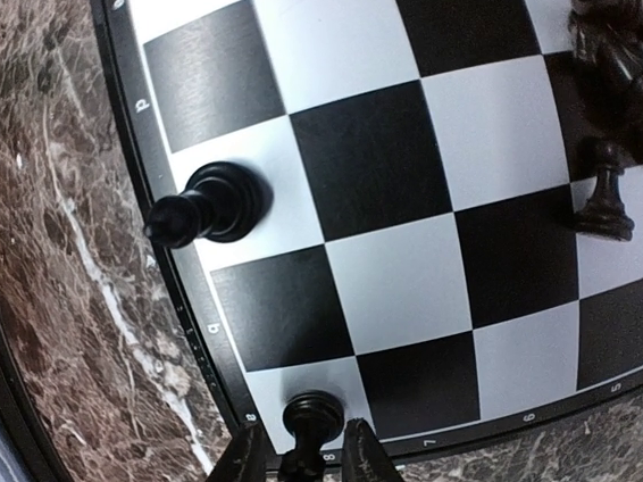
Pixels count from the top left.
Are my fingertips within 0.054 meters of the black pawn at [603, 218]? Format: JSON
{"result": false}
